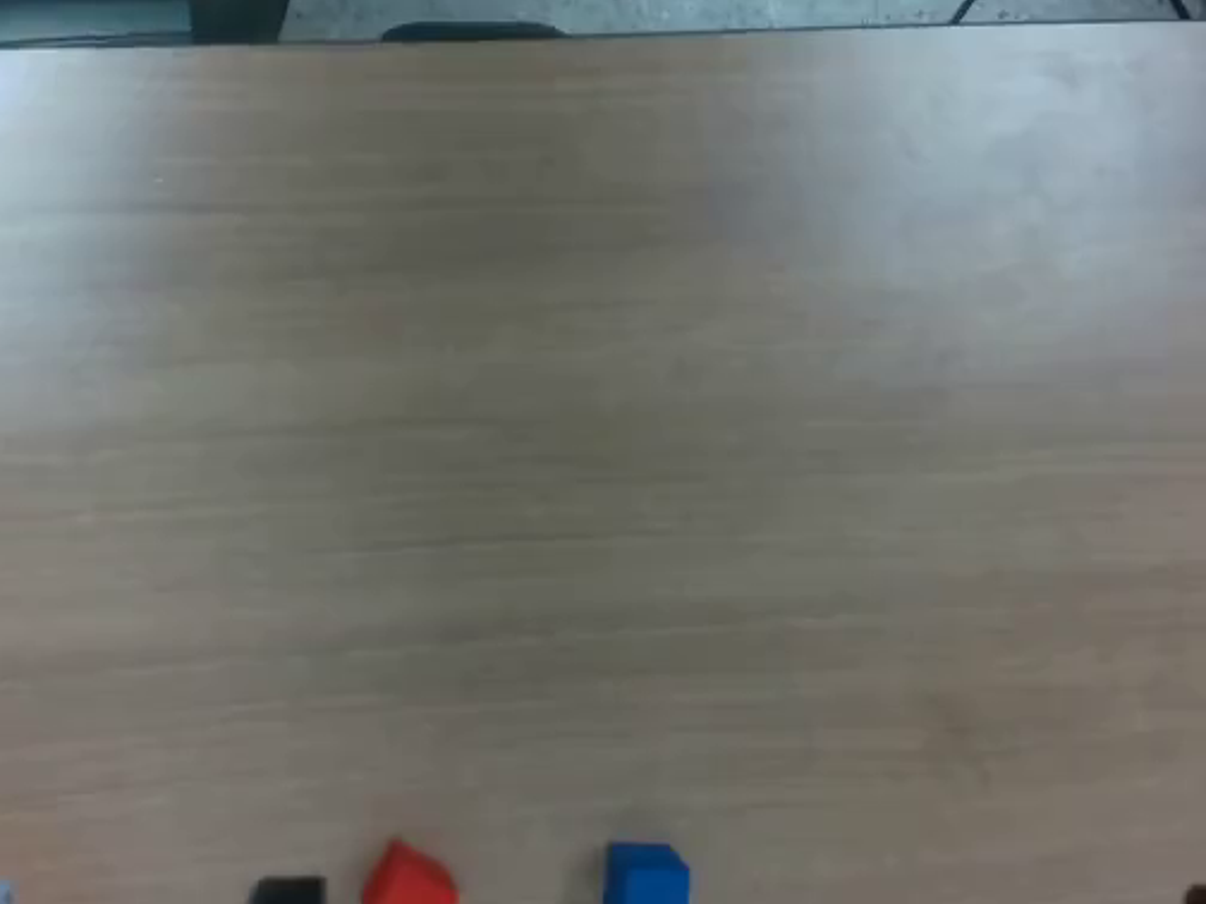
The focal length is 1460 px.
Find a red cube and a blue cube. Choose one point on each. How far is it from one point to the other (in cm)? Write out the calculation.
Red cube: at (410, 895), depth ≈ 52.6 cm
Blue cube: at (644, 876), depth ≈ 54.2 cm
Offset in the image plane ≈ 8.6 cm
Depth offset = 54.2 − 52.6 = 1.6 cm
Total distance = √(offset in the image plane² + depth offset²) = √(8.6² + 1.6²) = 8.7 cm
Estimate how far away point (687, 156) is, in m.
0.541
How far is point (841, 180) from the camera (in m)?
0.551
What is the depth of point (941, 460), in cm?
56.9
